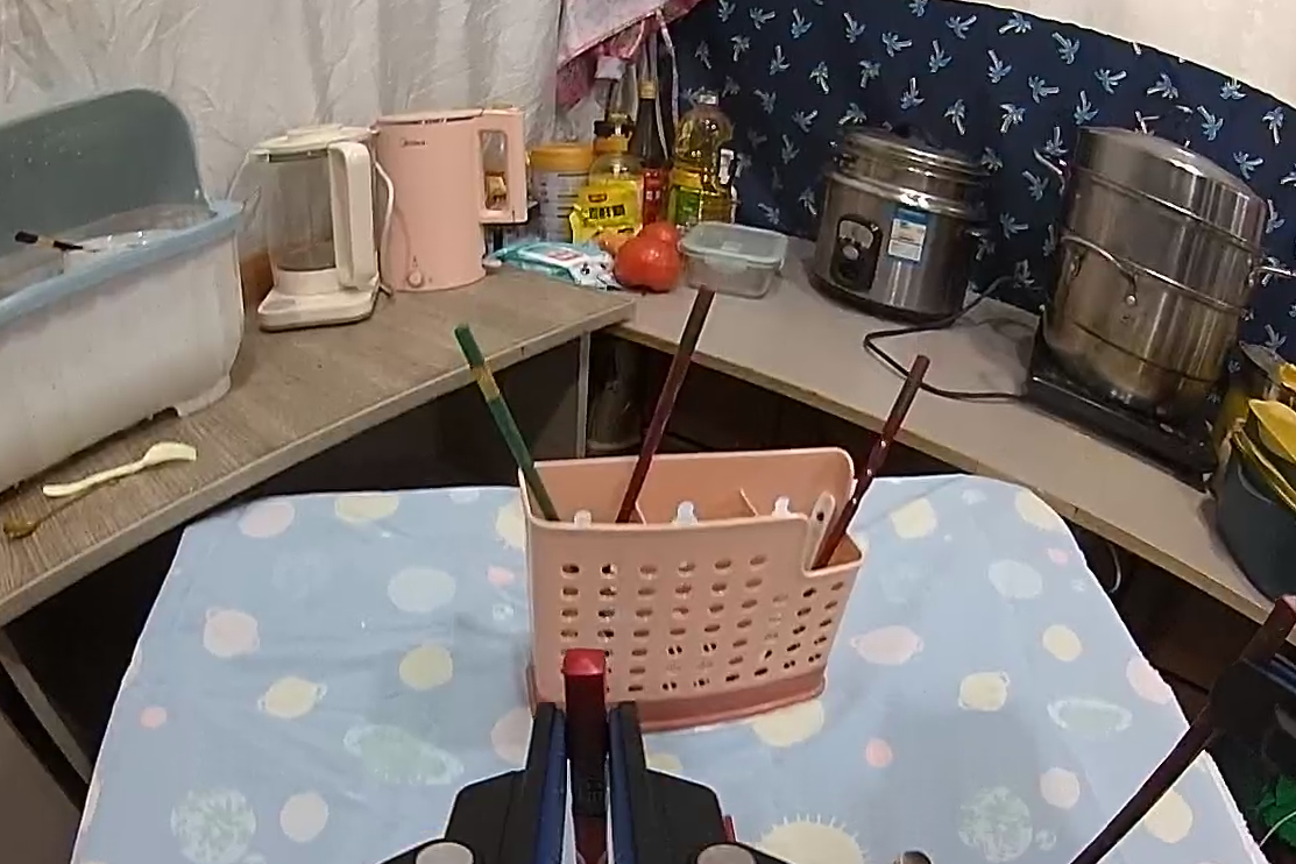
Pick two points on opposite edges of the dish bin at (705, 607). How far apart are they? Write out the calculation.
Real size ≈ 15.8 cm
Edge pixels: (688, 454), (701, 723)
Size in pixels = √((701 - 688)² + (723 - 454)²) = 269 px
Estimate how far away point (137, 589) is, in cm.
53.1
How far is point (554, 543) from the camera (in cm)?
33.2
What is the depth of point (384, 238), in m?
0.82
